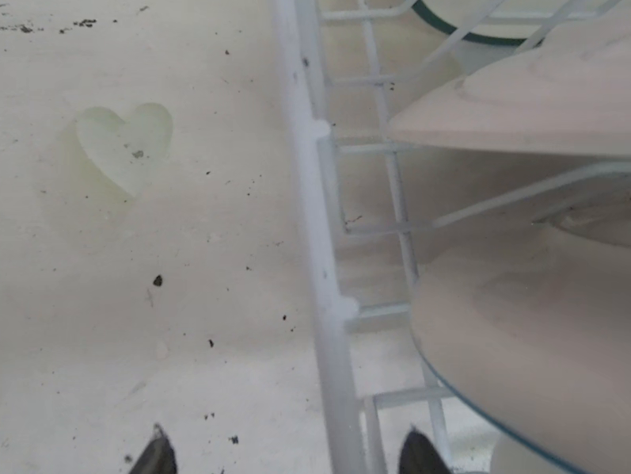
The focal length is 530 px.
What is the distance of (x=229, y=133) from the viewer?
19.8 cm

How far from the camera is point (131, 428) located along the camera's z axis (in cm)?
17.2

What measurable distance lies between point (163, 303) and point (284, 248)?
0.150 feet

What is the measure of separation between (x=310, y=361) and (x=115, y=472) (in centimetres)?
6.8

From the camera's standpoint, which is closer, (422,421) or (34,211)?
(34,211)

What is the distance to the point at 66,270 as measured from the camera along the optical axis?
0.575 ft

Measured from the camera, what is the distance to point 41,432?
166mm

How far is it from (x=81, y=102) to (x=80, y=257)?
0.173ft

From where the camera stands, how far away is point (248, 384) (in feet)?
0.604

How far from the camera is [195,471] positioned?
0.574ft

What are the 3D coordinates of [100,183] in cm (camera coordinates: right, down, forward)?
(-7.6, -1.8, 18.3)

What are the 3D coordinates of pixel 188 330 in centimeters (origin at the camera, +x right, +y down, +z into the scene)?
(-4.3, 2.8, 18.2)

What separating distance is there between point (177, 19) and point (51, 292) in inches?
4.17

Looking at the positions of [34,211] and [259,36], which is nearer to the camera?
[34,211]

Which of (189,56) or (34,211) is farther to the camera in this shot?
(189,56)

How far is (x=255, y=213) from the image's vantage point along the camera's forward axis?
195 millimetres

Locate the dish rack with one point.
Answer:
[317,169]

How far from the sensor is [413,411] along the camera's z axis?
7.72 inches
